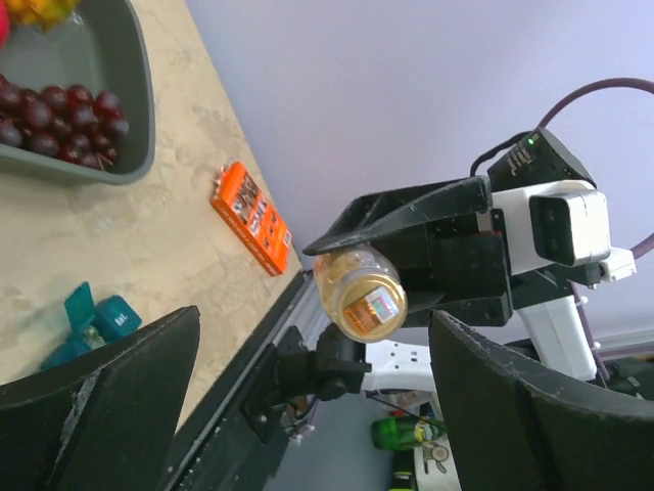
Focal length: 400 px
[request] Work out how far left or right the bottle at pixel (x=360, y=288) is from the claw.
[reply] 2.2 cm to the right
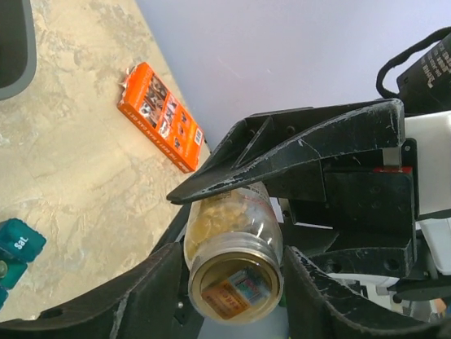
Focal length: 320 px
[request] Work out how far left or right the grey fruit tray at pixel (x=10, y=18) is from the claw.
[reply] 21.5 cm to the left
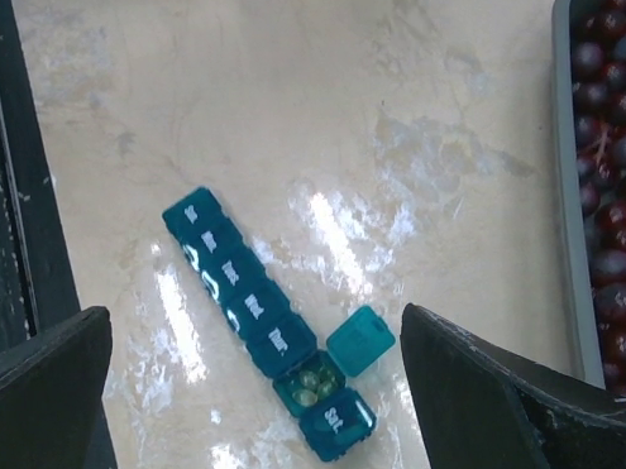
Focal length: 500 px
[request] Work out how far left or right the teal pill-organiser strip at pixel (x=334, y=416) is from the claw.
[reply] 4.5 cm to the right
